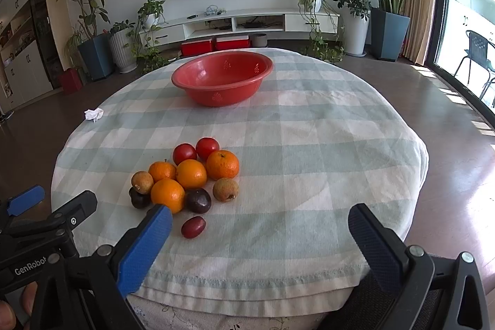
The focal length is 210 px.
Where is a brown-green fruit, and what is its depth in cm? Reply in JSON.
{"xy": [226, 189], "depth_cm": 22.0}
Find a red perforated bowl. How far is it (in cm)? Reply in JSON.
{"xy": [224, 78], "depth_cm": 46.5}
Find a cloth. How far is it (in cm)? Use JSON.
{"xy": [320, 143], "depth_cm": 29.6}
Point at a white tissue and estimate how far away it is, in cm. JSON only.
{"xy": [94, 115], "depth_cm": 37.4}
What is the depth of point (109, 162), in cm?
28.4
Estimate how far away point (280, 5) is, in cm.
194.5
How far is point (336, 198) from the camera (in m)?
0.226
